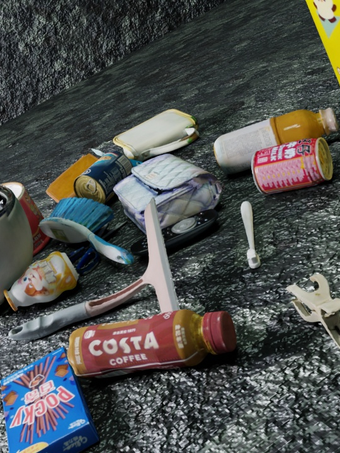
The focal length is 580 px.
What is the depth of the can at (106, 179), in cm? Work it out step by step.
Opposite edges: (120, 152), (84, 197)
True size ≈ 11.5 cm
Apparent size = √((120 − 84)² + (197 − 152)²) = 58 px
Distance from the camera = focal length × true size / apparent size = 580 × 11.5 / 58 = 115.0 cm
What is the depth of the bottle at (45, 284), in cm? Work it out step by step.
Opposite edges: (7, 301), (74, 265)
True size ≈ 11.2 cm
Apparent size = √((74 − 7)² + (301 − 265)²) = 76 px
Distance from the camera = focal length × true size / apparent size = 580 × 11.2 / 76 = 85.5 cm
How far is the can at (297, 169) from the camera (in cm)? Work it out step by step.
Opposite edges: (252, 174), (331, 157)
True size ≈ 11.4 cm
Apparent size = √((331 − 252)² + (174 − 157)²) = 81 px
Distance from the camera = focal length × true size / apparent size = 580 × 11.4 / 81 = 81.6 cm
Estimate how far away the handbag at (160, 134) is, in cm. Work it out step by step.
Opposite edges: (124, 153), (195, 118)
True size ≈ 16.7 cm
Apparent size = √((195 − 124)² + (153 − 118)²) = 79 px
Distance from the camera = focal length × true size / apparent size = 580 × 16.7 / 79 = 122.6 cm
